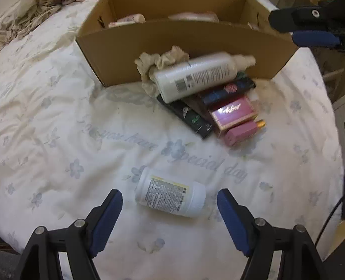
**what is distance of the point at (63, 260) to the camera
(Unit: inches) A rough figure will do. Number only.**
4

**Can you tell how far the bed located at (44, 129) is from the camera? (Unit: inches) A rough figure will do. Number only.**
7

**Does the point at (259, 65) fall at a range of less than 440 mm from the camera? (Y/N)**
Y

